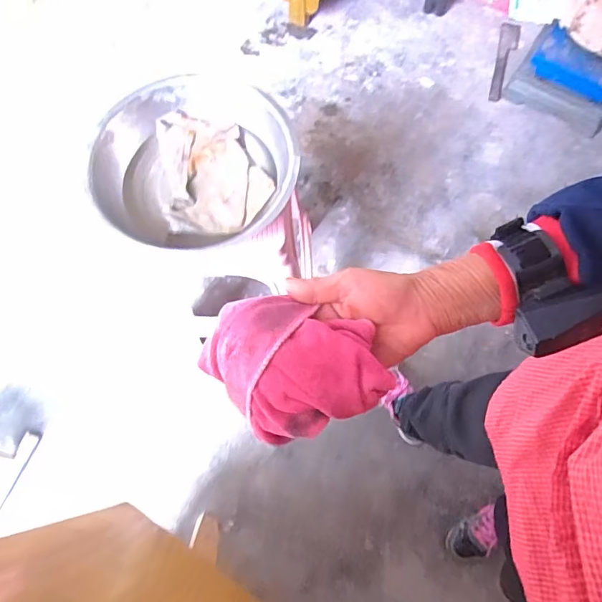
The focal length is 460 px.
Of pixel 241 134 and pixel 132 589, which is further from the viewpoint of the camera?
pixel 241 134

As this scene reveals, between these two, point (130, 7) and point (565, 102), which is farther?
point (130, 7)

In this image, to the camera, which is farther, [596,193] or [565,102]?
[565,102]

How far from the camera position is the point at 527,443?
546 mm

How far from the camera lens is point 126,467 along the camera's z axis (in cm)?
109.6

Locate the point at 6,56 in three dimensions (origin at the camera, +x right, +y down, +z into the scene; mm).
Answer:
(-1131, -936, 1752)

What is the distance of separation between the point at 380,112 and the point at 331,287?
126.8cm

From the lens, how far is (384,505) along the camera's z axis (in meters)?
1.10

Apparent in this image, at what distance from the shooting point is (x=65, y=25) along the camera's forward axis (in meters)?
1.80

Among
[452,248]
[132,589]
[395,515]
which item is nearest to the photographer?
[132,589]

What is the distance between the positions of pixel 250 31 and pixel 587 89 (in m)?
1.21

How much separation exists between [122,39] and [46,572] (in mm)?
2038

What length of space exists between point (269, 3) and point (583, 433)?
5.820ft

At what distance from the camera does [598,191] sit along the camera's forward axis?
33.0cm

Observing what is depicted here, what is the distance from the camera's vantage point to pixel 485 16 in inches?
60.12

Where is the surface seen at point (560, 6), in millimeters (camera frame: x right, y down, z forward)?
(678, -770, 1196)

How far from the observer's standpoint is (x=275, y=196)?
82.2 centimetres

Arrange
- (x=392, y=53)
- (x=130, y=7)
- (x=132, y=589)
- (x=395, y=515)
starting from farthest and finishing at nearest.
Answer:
(x=130, y=7), (x=392, y=53), (x=395, y=515), (x=132, y=589)

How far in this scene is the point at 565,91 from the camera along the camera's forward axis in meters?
1.34

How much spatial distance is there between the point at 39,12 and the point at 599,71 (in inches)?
75.53

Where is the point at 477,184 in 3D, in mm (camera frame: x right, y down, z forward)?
(524, -345, 1355)

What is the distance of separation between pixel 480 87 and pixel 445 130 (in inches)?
7.99

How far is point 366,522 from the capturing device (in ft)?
3.70
